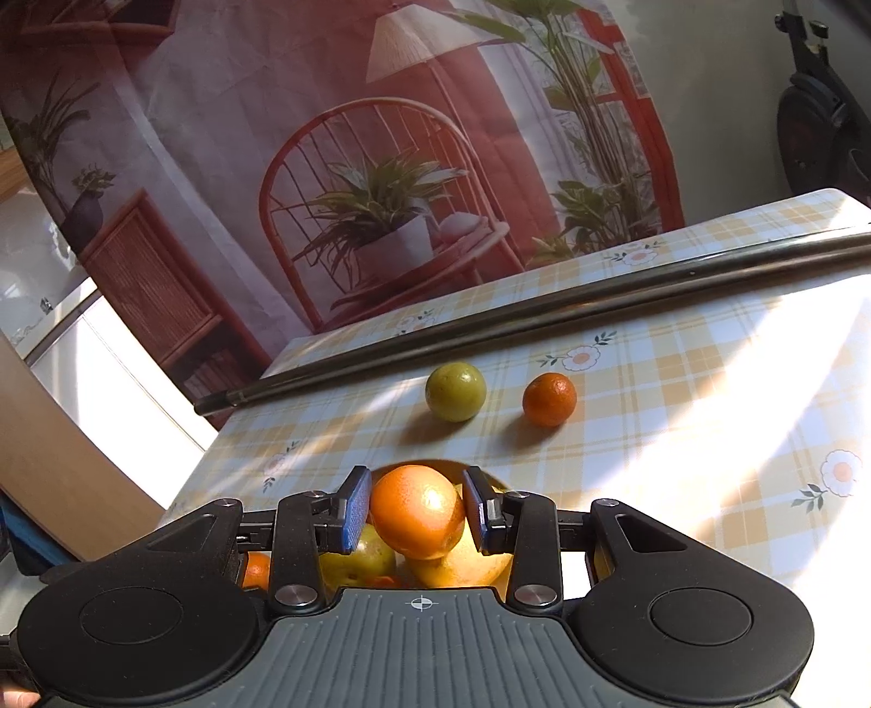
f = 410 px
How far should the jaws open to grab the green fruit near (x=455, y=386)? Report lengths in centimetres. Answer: 4.6 centimetres.
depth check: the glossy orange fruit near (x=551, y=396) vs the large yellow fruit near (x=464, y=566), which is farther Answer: The glossy orange fruit.
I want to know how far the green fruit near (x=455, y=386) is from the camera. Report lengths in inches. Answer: 11.8 inches.
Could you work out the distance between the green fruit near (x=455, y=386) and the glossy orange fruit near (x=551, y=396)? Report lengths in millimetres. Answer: 75 millimetres.
